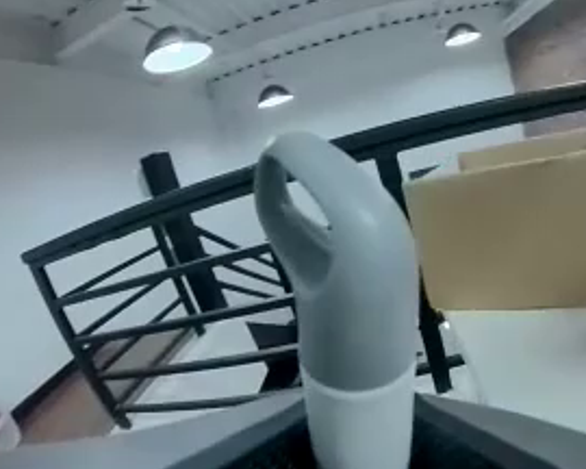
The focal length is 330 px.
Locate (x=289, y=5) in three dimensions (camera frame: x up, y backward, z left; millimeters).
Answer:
(2956, -3794, 162)

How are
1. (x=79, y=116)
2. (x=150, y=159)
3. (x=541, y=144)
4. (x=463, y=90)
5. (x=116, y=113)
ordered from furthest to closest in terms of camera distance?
(x=463, y=90) → (x=116, y=113) → (x=79, y=116) → (x=150, y=159) → (x=541, y=144)

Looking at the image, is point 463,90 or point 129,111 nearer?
point 129,111

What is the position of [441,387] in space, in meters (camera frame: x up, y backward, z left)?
(-0.523, -0.958, -0.479)

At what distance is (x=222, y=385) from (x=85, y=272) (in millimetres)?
1787

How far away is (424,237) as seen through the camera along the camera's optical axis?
28.9 cm

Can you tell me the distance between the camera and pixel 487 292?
26.6 cm

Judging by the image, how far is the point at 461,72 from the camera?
5010 mm

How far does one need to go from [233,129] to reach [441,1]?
4324mm

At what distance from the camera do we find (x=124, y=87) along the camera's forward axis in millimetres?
3737

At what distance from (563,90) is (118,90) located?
14.112 ft

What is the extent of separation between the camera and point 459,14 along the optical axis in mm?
4731

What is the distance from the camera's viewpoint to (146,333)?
46.83 inches

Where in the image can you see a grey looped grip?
[330, 259]

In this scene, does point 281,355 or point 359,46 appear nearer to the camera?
point 281,355

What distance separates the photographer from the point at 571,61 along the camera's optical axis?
10.091 feet

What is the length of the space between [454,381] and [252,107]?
592.9cm

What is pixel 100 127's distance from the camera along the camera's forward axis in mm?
3325
